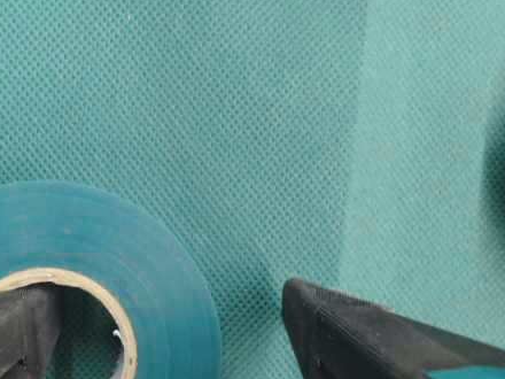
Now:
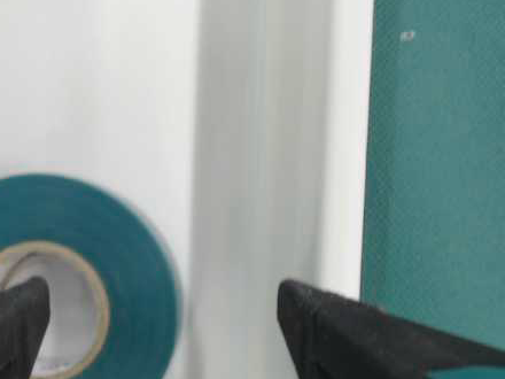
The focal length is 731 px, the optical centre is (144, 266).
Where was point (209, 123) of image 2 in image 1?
out of view
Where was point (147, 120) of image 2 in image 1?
out of view
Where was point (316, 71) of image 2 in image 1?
out of view
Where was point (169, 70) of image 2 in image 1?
out of view
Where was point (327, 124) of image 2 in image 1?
out of view
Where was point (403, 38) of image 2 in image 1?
out of view
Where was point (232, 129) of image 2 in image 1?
out of view
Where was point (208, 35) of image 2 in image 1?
out of view
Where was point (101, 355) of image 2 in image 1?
moved
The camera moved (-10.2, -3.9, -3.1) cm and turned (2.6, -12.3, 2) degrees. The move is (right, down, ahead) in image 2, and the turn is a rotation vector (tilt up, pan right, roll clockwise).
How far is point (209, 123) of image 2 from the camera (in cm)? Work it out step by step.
Same point in image 1: out of view, so can't triangulate
Depth by eye ≈ 19.7 cm
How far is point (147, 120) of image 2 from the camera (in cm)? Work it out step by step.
Same point in image 1: out of view, so can't triangulate
Depth by eye ≈ 19.9 cm
